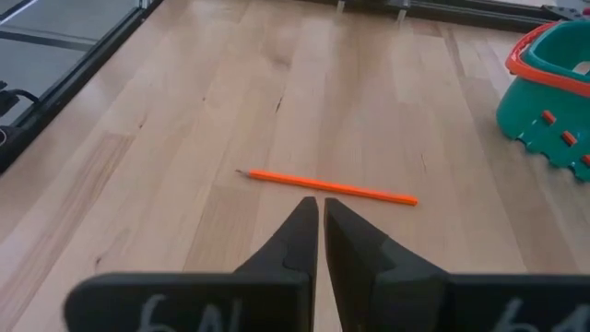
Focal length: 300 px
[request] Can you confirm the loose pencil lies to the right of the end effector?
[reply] Yes
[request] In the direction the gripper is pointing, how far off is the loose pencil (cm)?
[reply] Roughly 16.5 cm ahead of the tips.
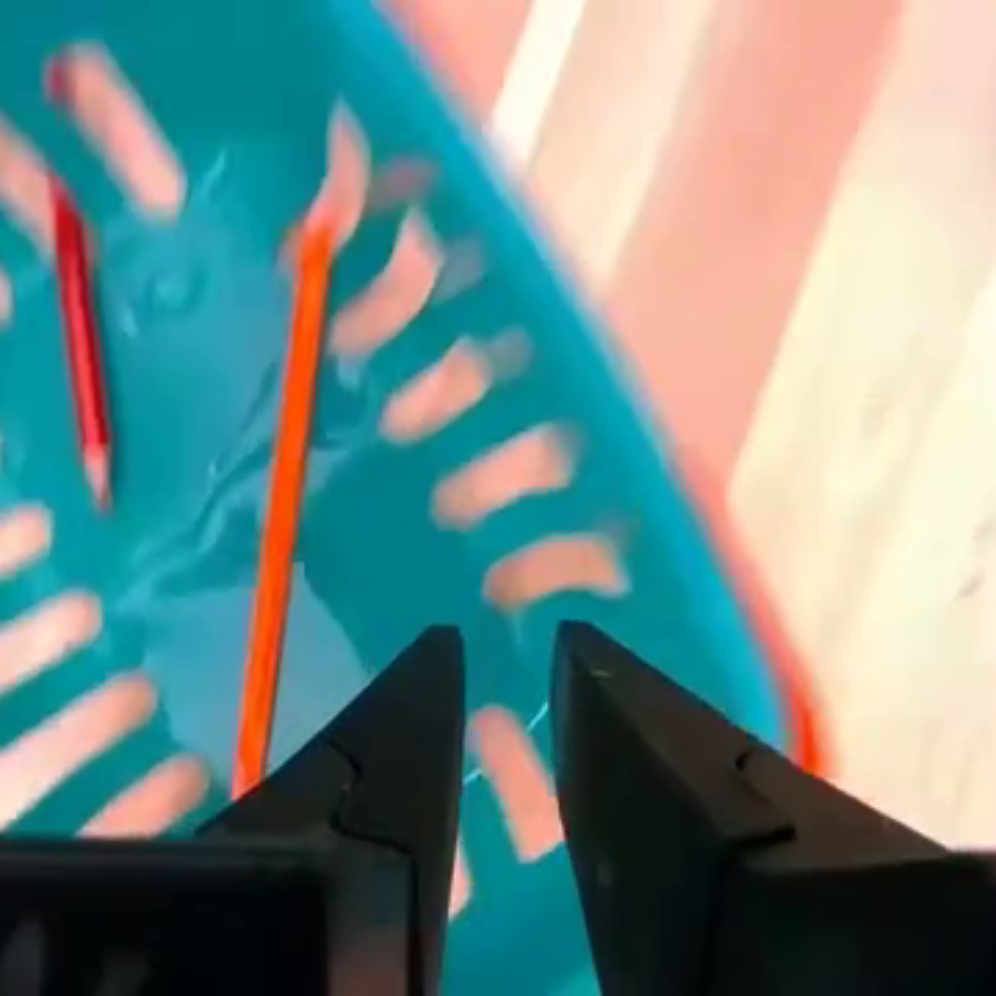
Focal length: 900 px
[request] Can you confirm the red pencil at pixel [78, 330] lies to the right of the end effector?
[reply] No
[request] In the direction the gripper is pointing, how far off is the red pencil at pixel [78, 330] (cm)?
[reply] Roughly 13.1 cm ahead of the tips.
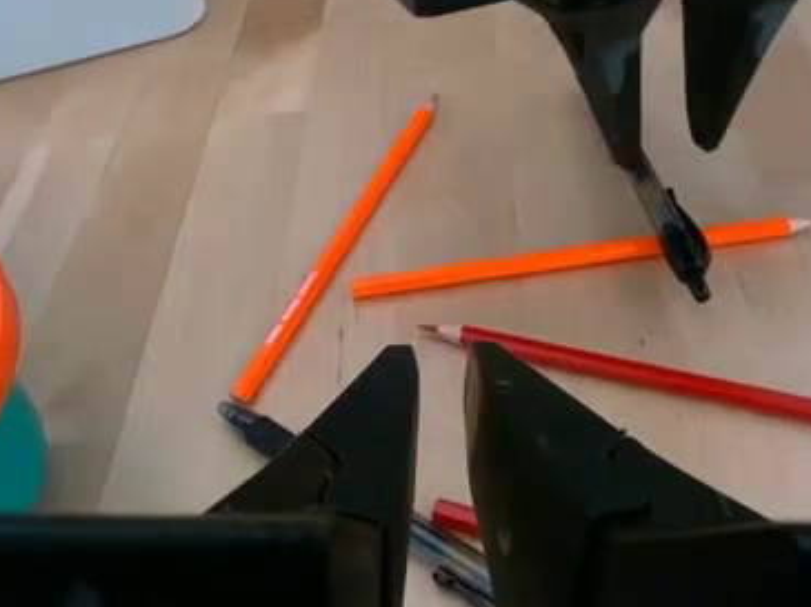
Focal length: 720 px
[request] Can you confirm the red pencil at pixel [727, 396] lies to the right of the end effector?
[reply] Yes
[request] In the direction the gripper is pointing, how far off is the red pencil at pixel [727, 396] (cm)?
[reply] Roughly 9.4 cm ahead of the tips.
